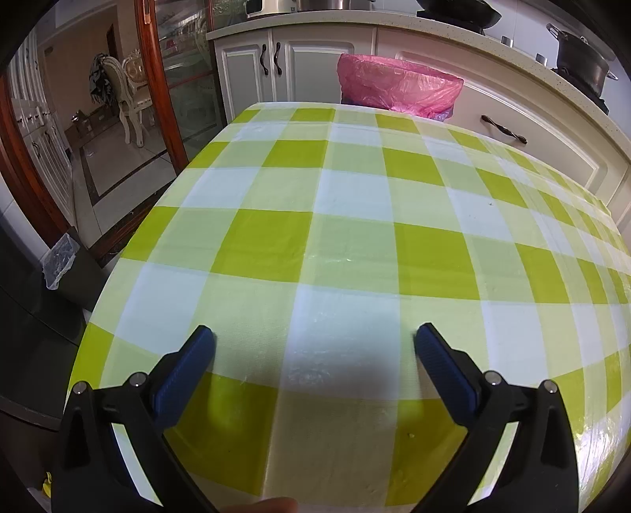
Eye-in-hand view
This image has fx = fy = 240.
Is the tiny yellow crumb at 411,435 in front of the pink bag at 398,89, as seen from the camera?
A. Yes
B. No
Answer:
A.
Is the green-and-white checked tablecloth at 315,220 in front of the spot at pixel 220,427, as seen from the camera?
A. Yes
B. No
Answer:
B.
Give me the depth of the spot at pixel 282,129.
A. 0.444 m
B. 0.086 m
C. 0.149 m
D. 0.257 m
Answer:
D.
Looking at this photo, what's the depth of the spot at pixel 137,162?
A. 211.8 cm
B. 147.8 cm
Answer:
B.
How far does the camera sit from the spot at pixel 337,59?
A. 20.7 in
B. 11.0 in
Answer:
A.
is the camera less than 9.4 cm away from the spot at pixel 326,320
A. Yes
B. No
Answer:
B.
